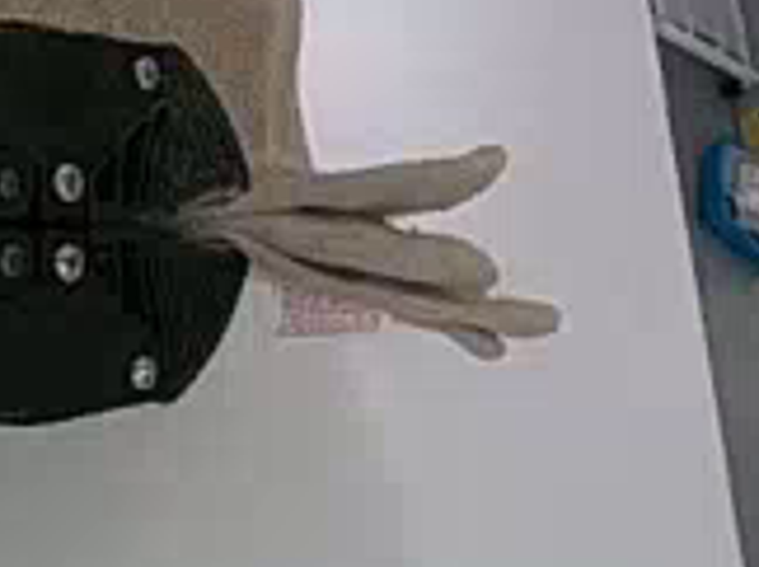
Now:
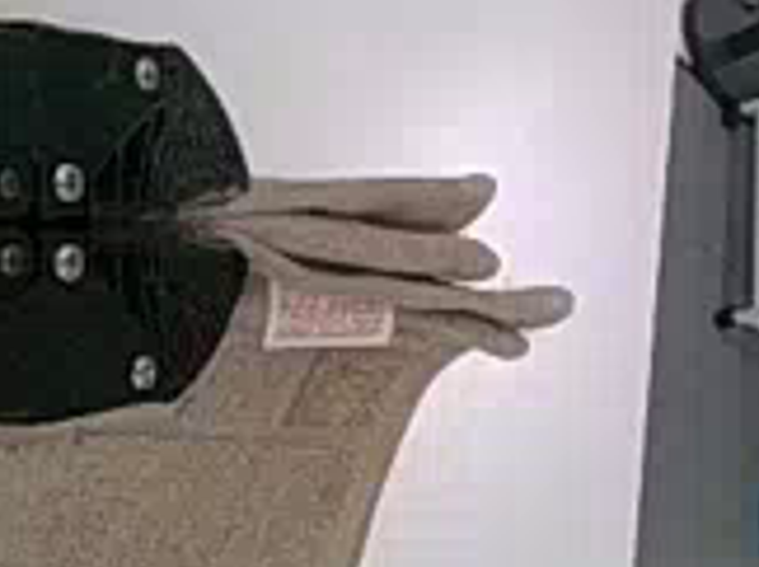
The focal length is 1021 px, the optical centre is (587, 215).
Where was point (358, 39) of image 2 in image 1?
out of view
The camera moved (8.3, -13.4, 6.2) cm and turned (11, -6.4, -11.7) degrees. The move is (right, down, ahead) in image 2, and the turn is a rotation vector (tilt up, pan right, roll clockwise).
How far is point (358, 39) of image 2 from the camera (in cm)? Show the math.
In image 1: out of view, so can't triangulate
Estimated depth ~ 45.3 cm
